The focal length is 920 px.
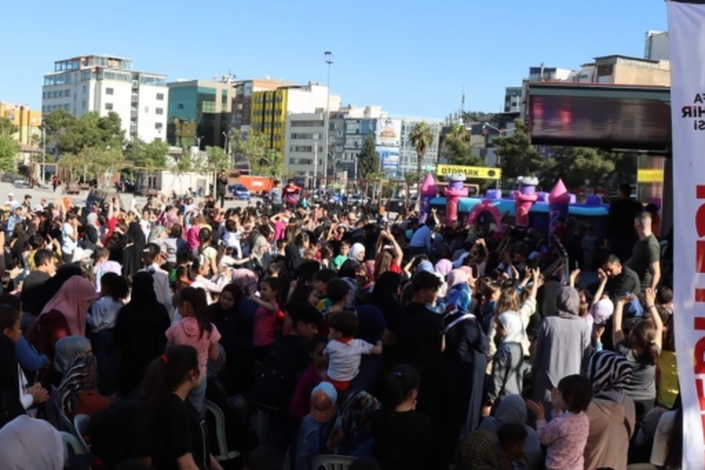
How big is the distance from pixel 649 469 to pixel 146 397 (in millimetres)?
3013

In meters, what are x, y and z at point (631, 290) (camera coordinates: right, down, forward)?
(2.80, 0.56, 9.40)

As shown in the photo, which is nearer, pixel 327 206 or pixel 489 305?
pixel 489 305

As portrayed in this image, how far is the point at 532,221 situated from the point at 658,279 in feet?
32.8

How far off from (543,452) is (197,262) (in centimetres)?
561

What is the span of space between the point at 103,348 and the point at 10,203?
1649 cm

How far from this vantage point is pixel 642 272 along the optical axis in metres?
10.2

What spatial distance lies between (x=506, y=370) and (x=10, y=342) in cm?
393

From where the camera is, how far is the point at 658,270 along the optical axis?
10.1 metres

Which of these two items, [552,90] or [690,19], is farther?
[552,90]

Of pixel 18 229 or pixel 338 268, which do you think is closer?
pixel 338 268

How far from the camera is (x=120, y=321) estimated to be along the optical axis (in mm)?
7211

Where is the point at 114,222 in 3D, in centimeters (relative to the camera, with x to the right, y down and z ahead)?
(-495, -26, 1887)

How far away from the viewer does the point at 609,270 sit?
891 cm

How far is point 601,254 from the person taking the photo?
46.1ft

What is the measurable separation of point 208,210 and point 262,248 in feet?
27.2

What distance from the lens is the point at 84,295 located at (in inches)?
294

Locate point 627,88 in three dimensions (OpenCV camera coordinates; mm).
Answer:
(3536, -1877, 12168)

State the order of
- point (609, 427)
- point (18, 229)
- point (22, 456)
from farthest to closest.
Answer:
point (18, 229) > point (609, 427) > point (22, 456)

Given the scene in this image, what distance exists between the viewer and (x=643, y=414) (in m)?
6.51

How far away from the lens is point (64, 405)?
566cm

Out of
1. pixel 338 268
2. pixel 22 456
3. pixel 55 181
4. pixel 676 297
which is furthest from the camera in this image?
pixel 55 181

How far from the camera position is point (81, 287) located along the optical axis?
24.4ft
